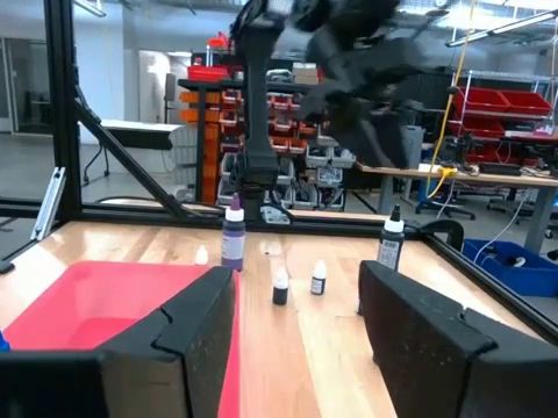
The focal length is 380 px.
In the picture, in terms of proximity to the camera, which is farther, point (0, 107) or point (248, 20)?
point (0, 107)

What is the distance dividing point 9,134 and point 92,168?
5.094 ft

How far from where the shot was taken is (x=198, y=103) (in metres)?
2.286

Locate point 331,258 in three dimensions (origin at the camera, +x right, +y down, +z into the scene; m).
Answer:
(0.092, 0.087, 0.671)

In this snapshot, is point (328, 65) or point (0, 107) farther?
point (0, 107)

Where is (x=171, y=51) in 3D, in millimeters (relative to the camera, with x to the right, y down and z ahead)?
(-1259, -1840, 4336)

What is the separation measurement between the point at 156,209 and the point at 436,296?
76.5cm

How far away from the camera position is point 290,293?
0.531 metres

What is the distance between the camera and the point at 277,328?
0.445 meters

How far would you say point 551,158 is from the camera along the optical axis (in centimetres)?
294.8

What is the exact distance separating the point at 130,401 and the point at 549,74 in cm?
546.7

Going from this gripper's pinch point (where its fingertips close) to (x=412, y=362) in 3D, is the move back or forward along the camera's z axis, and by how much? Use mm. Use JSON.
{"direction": "back", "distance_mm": 31}

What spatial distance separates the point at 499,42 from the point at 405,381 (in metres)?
5.320

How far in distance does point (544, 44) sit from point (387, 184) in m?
3.527

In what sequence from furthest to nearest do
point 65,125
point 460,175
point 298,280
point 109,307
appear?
point 460,175, point 65,125, point 298,280, point 109,307

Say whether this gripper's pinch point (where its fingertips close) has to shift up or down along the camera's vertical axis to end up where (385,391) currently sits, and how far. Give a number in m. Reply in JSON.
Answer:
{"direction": "down", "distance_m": 0.155}

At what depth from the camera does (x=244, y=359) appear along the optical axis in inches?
15.17

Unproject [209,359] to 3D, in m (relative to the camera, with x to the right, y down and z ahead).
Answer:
(-0.013, 0.029, 0.071)

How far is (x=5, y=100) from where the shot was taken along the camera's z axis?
148.44 inches

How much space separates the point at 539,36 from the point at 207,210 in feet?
16.493

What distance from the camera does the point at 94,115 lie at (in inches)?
26.19

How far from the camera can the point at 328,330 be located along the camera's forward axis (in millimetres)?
453

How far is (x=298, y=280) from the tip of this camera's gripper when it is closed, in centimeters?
47.4

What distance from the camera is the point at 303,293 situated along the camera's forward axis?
21.07 inches

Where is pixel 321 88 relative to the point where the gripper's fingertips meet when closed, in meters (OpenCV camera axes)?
(0.040, -0.147, 0.294)

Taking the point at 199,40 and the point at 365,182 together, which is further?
the point at 199,40

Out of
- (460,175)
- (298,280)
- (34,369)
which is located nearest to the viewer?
(34,369)
